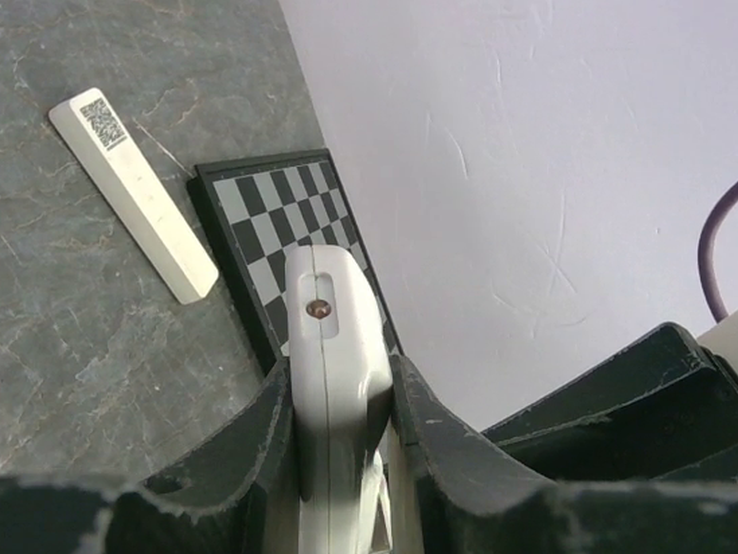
### From the camera's point of view, is the remote at (328, 326) or pixel (69, 261) farther away?
pixel (69, 261)

### Range to the QR label at (102, 124)? Use inches. Leave out the unit.
14.0

### Does pixel (666, 344) sit beyond the 14 in mark from the camera?
No

### How far is it from the remote at (328, 326) over to the QR label at (102, 124)? Use inches. Leave out the unit.
12.0

### Which is farther away in this picture, pixel (627, 114) or pixel (215, 389)?
pixel (627, 114)

